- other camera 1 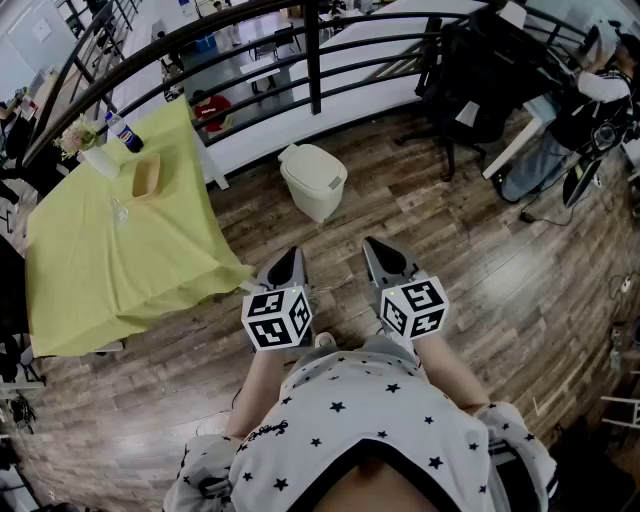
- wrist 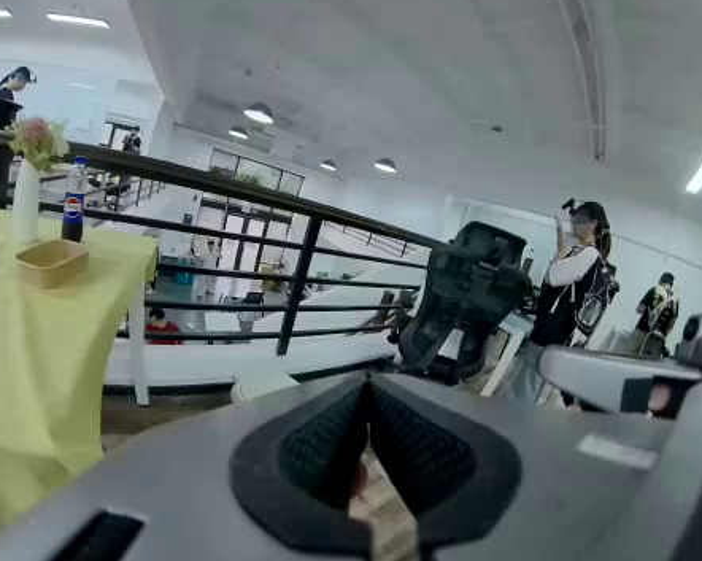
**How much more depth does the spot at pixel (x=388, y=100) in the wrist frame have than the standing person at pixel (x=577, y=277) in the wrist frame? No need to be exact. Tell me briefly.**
2.8 metres more distance.

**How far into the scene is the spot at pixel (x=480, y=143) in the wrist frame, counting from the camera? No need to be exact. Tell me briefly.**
Around 4.3 metres.

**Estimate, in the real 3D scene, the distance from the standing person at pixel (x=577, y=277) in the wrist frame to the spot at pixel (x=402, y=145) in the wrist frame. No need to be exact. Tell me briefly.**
Close to 5.5 metres.

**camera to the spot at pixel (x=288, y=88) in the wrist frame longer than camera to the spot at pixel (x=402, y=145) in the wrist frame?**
no

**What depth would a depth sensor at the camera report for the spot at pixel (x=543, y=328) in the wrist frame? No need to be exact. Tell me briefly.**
Roughly 1.1 metres from the viewpoint.

